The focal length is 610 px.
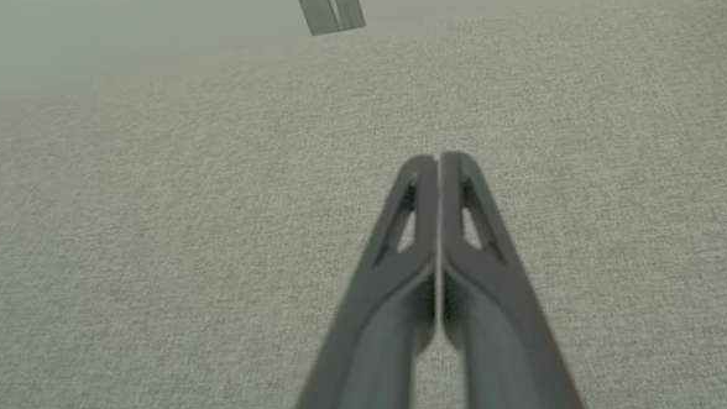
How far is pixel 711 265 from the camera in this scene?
0.714 ft

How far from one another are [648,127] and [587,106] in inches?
1.35

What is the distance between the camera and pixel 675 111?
0.283 m

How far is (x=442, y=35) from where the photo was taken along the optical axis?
16.61 inches

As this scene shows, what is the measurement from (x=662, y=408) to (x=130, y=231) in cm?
25.2

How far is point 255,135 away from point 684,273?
24.0 centimetres

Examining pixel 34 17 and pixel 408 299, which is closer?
pixel 408 299

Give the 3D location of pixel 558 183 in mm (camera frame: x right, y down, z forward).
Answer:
(88, -9, 268)

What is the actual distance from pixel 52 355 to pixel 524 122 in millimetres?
238

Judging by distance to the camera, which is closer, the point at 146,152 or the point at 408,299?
the point at 408,299

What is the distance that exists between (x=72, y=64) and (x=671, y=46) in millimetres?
822

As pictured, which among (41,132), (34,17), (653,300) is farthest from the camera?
(34,17)

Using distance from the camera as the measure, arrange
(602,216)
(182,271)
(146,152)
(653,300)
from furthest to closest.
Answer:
(146,152)
(182,271)
(602,216)
(653,300)

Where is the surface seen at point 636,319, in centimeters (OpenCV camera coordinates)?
(9.6, 4.0, 21.1)

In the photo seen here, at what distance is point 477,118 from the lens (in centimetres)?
32.0

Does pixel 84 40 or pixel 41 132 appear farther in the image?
pixel 84 40

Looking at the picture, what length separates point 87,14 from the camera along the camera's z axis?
0.835m

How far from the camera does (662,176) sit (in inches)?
10.04

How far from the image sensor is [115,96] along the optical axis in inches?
18.30

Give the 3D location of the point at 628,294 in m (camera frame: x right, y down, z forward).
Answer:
(0.097, 0.033, 0.219)

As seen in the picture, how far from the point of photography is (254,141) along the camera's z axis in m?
0.358

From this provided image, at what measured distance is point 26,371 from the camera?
0.894ft

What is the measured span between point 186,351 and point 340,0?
61.0 centimetres
